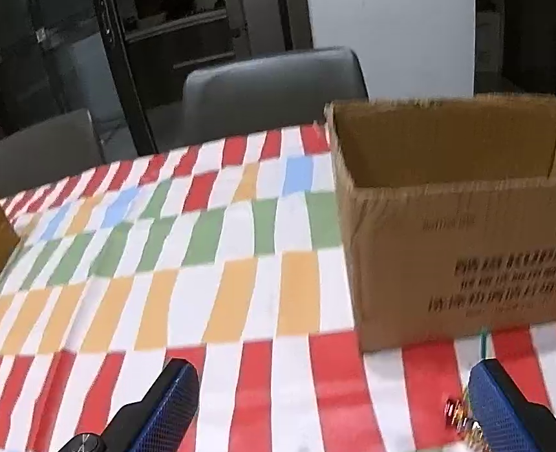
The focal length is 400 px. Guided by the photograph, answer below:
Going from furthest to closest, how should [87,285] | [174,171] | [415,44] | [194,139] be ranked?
[415,44]
[194,139]
[174,171]
[87,285]

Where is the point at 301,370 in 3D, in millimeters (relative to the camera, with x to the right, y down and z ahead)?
(17, 112, 296)

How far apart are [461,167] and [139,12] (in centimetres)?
372.2

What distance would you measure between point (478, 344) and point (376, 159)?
0.183 m

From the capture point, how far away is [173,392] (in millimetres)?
99

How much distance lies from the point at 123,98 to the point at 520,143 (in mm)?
1526

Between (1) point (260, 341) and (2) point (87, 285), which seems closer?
(1) point (260, 341)

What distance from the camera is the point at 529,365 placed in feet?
0.816

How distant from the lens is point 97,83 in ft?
4.880

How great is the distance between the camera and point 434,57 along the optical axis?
1266mm

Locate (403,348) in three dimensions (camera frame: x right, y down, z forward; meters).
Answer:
(0.098, 0.097, 0.291)

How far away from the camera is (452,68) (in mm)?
1285

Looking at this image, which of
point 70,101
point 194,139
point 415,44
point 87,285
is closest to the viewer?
point 87,285

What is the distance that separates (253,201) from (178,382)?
408mm

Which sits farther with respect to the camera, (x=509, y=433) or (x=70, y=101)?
(x=70, y=101)

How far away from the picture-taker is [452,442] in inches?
8.65

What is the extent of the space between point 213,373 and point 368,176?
0.722 feet

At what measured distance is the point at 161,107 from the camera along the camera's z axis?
11.171ft

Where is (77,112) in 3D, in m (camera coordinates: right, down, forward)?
(-0.429, -0.243, 0.746)

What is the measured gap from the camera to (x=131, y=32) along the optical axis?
10.160 ft

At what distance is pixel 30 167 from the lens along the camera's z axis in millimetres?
770

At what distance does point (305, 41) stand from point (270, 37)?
21.2cm

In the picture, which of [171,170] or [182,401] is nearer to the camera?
[182,401]
